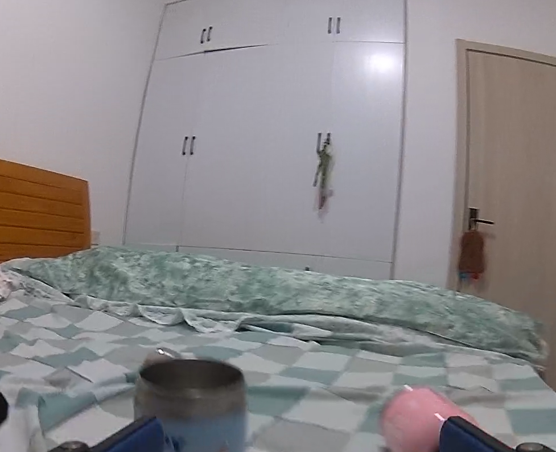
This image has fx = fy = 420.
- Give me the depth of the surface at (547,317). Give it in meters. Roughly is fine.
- about 1.91 m
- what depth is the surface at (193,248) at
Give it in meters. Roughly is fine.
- about 2.56 m
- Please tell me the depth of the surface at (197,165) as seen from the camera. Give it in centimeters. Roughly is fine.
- about 261 cm
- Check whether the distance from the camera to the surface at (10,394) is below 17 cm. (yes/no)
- no
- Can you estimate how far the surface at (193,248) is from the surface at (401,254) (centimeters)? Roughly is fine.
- about 122 cm
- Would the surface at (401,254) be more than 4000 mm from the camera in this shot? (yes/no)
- no
